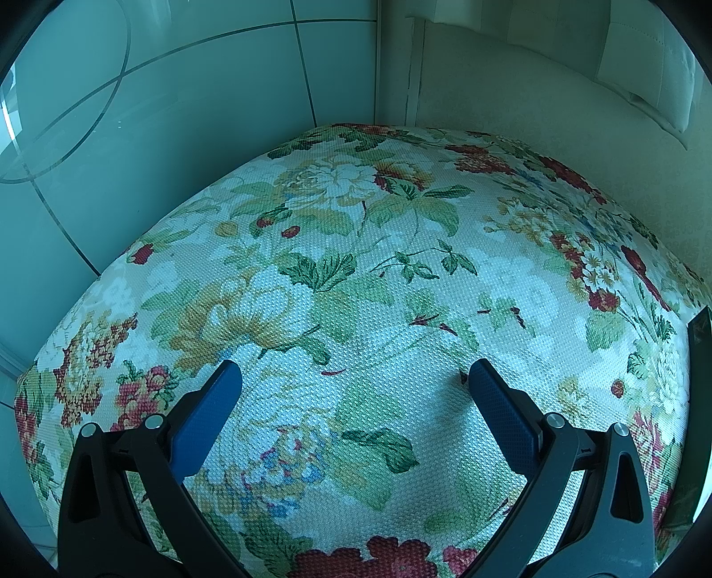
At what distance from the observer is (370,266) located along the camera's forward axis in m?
0.16

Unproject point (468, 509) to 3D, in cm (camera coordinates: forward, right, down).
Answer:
(8.1, 4.8, 9.3)

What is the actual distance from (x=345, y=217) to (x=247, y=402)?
0.438ft

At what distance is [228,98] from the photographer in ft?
0.81

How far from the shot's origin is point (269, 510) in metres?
0.08

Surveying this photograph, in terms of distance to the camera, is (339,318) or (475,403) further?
(339,318)

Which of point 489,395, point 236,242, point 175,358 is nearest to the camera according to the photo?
point 489,395

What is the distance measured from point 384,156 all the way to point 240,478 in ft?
0.90

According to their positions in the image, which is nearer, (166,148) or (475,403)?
(475,403)

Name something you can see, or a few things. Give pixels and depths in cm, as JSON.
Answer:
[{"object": "flowery cloth", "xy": [365, 275], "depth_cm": 15.5}]

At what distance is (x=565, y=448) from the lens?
51 millimetres

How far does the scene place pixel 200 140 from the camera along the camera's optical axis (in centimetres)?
25.5

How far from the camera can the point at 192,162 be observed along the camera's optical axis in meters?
0.27

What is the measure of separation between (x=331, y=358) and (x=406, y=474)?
0.208 feet

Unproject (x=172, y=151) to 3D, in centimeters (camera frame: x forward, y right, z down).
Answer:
(23.4, -21.1, -16.1)

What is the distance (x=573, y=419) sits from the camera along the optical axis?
0.10 m

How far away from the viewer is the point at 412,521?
80mm

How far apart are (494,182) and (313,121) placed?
305 millimetres
